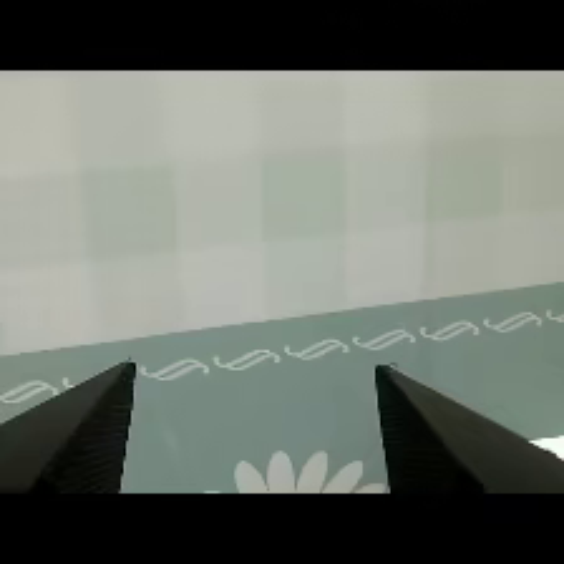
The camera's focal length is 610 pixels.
depth to the surface at x=366, y=215	0.285 m
the surface at x=479, y=94 depth value	0.279 m
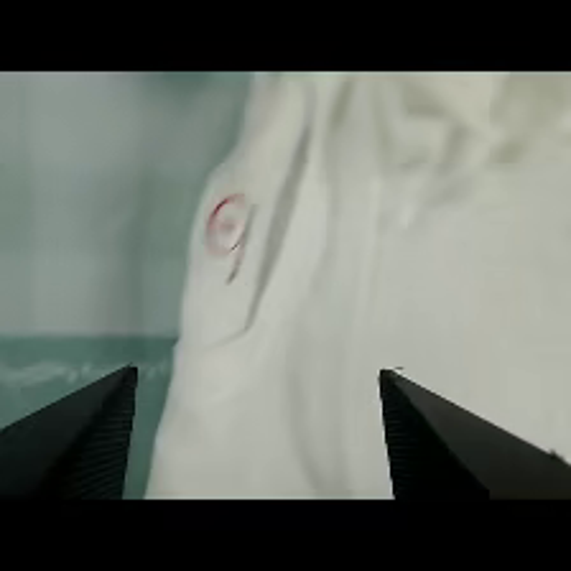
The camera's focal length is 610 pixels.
depth to the surface at x=551, y=217	0.358 m
the surface at x=317, y=105 depth value	0.270 m
